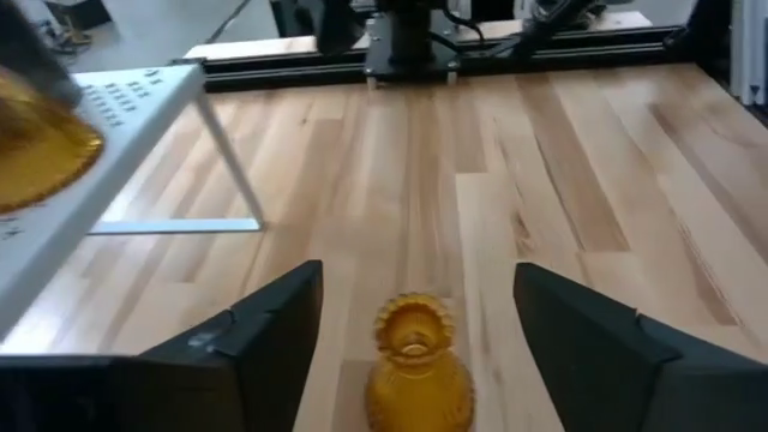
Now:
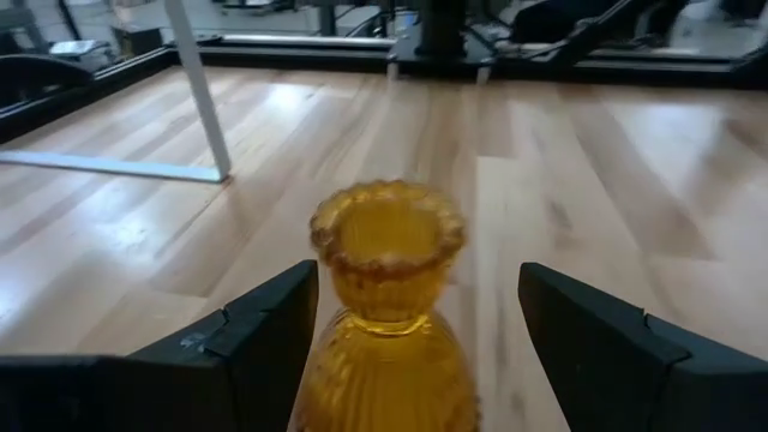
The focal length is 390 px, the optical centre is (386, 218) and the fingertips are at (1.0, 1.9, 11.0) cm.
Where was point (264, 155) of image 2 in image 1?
[285, 195]
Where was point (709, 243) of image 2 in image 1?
[627, 238]
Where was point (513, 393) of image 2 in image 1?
[494, 370]
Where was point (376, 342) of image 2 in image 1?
[409, 383]
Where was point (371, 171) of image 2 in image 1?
[375, 203]
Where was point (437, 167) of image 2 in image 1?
[425, 189]
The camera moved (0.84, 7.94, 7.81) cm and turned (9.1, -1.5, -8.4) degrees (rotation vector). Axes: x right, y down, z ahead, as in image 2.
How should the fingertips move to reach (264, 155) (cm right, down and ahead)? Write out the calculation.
In image 1: (285, 195)
Lens distortion: small
Corrected for the turn = (285, 195) rotated by (-9.1, 1.5, 8.4) degrees = (296, 243)
Parallax in y = 243 - 155 = 88 px
Pixels from centre = 243 - 218 = 25 px
Depth = (focal length * move down - pixels from centre * move ahead) / parallax = (390 * 7.94 - 25 * 7.81) / 88 = (3096.6 - 195.25) / 88 = 2901.35 / 88 = 33.0 cm
Right of the camera = (x - centre x) * depth / focal length = (264 - 386) * 33.0 / 390 = -10.3 cm
Down from the camera = (y - centre y) * depth / focal length = (155 - 218) * 33.0 / 390 = -5.3 cm
Offset = (right, down, depth) - fingertips = (-10.3, -5.3, 33.0) - (1.0, 1.9, 11.0) = (-11.3, -7.2, 22.0) cm
Between the fingers? no
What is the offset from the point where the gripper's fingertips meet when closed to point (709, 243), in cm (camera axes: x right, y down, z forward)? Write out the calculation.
In image 1: (627, 238)
Lens distortion: small
Corrected for the turn = (627, 238) rotated by (-9.1, 1.5, 8.4) degrees = (638, 340)
Parallax in y = 340 - 243 = 97 px
Pixels from centre = 340 - 218 = 122 px
Depth = (focal length * move down - pixels from centre * move ahead) / parallax = (390 * 7.94 - 122 * 7.81) / 97 = (3096.6 - 952.82) / 97 = 2143.78 / 97 = 22.1 cm
Right of the camera ~ 18.6 cm
Down from the camera ~ 1.4 cm
Offset = (right, down, depth) - fingertips = (18.6, 1.4, 22.1) - (1.0, 1.9, 11.0) = (17.6, -0.5, 11.1) cm
Between the fingers? no
